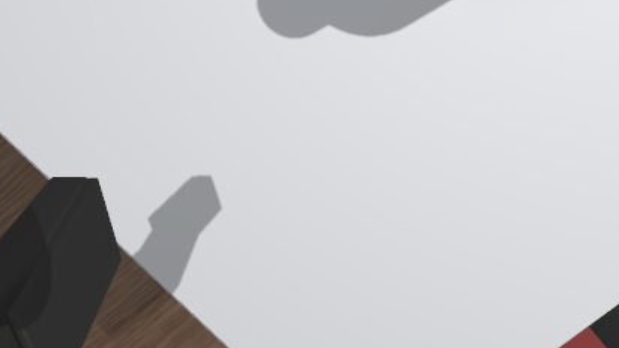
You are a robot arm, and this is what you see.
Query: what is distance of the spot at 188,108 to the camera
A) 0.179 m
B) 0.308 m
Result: B) 0.308 m
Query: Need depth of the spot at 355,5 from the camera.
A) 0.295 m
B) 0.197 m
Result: A) 0.295 m
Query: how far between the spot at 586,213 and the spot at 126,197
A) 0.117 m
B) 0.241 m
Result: B) 0.241 m
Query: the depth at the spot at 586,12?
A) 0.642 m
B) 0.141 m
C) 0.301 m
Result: C) 0.301 m
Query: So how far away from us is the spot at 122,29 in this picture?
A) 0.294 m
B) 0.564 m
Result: A) 0.294 m
